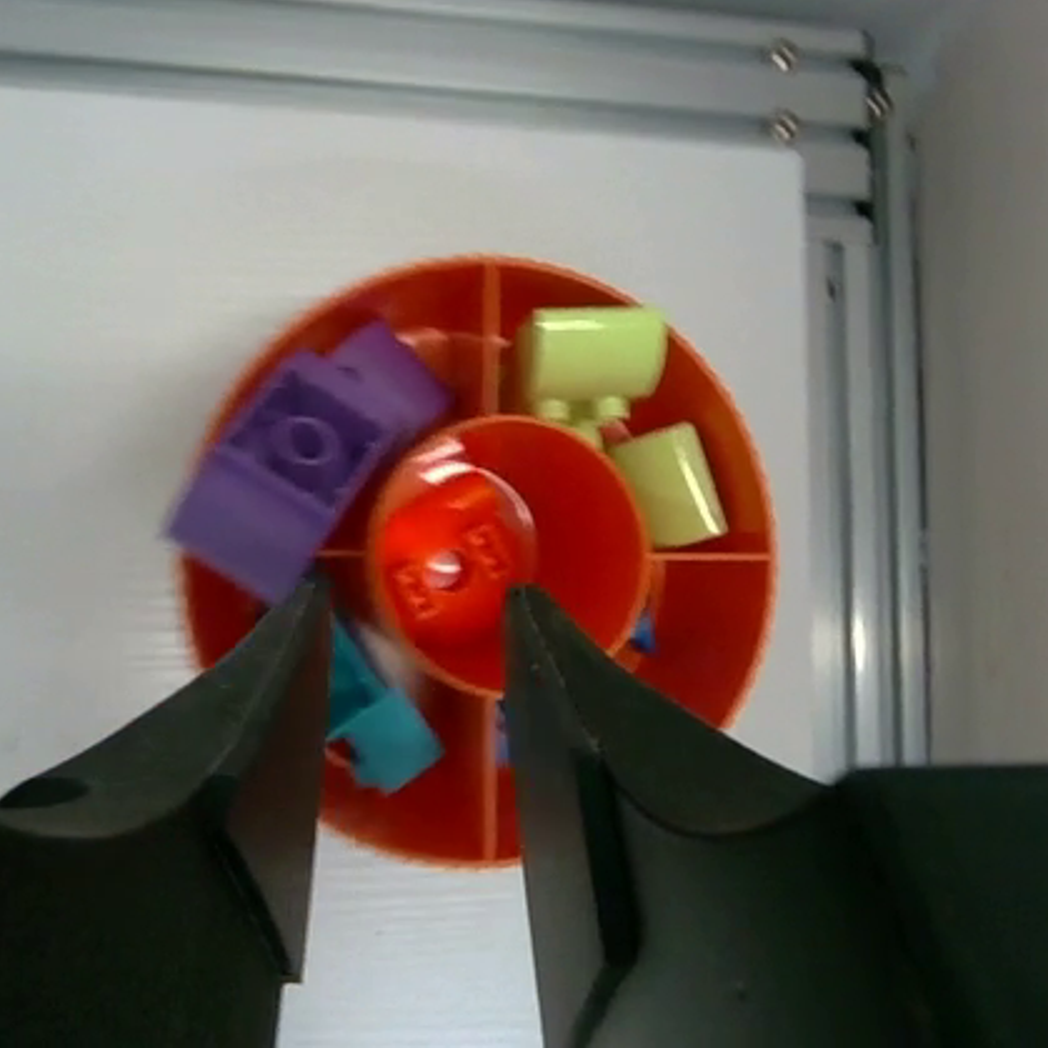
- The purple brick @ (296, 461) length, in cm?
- 5.7 centimetres
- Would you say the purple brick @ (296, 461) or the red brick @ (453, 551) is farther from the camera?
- the red brick
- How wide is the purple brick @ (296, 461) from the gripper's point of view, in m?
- 0.031 metres
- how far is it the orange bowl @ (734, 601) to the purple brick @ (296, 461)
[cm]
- 12.4 centimetres
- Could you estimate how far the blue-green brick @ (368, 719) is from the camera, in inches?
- 9.9 inches
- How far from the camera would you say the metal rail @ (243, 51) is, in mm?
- 355 millimetres
